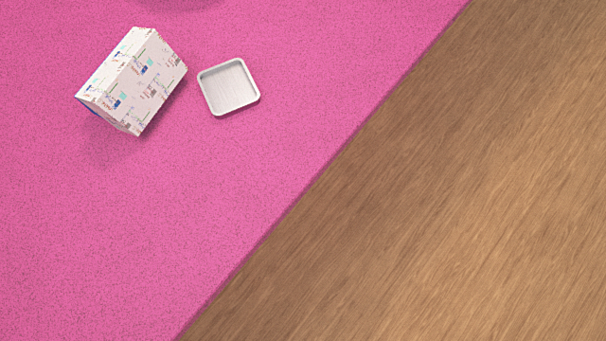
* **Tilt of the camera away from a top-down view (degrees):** 20 degrees
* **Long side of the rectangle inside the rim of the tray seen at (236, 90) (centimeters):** 7.1 centimetres
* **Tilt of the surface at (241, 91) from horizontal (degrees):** 0 degrees
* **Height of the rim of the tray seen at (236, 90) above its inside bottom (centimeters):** 0.8 centimetres
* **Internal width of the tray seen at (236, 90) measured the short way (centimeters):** 6.3 centimetres
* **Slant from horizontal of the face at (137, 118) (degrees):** 68 degrees
